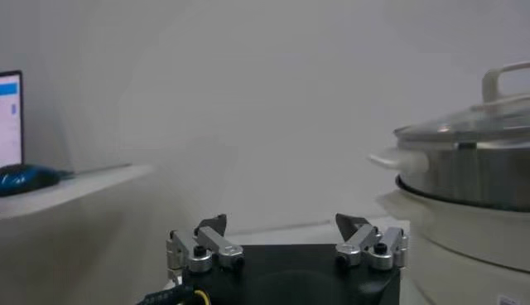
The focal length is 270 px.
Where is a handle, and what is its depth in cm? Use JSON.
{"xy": [407, 161], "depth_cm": 30.6}
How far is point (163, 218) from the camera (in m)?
0.682
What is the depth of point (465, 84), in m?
0.625
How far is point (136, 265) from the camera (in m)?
0.697
